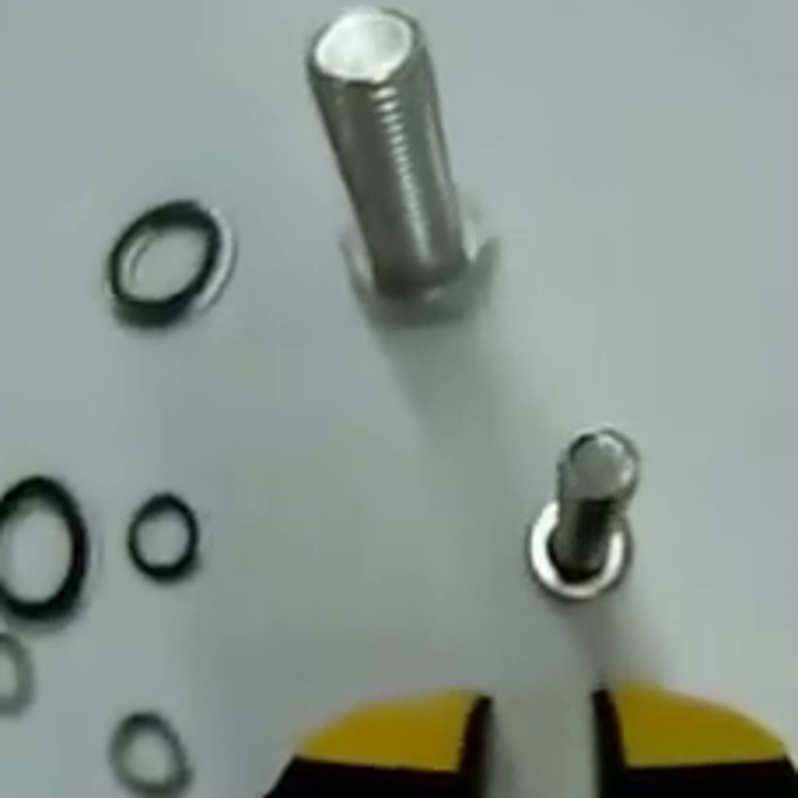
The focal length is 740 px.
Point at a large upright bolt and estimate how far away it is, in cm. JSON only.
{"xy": [390, 155], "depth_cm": 11.6}
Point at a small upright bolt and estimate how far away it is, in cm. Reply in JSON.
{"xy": [589, 502], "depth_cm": 9.1}
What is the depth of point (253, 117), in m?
0.186
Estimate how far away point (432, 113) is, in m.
0.114
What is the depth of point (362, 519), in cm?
14.1
